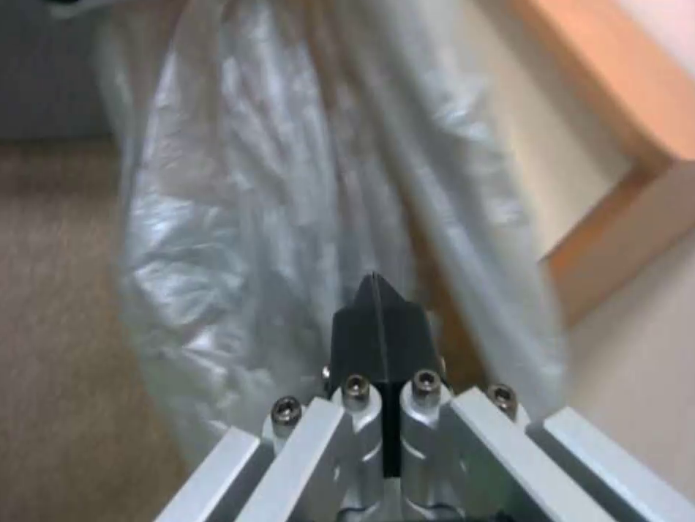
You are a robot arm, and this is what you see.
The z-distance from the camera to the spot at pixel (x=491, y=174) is 139 millimetres.
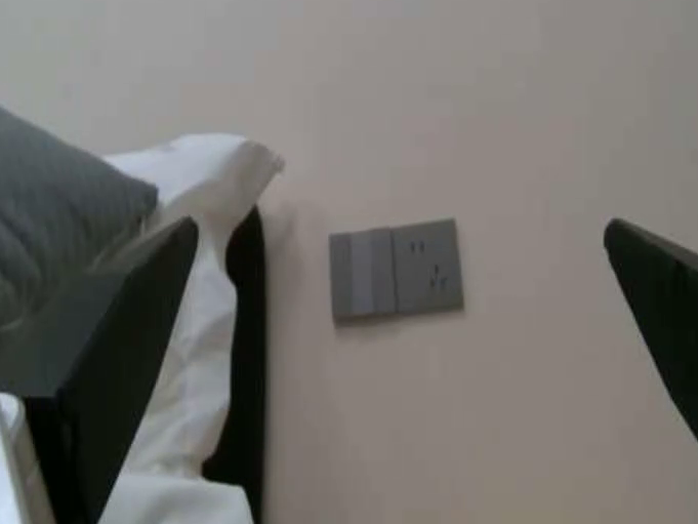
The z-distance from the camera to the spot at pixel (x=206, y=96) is 766 millimetres.
